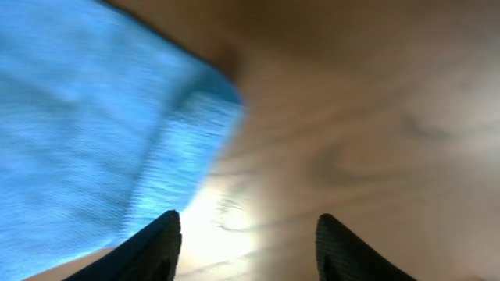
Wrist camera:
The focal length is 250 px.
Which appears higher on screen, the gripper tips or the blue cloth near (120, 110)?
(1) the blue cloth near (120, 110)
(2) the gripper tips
1
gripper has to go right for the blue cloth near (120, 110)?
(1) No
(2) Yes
1
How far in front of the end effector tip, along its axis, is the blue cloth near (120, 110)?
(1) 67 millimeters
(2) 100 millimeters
2
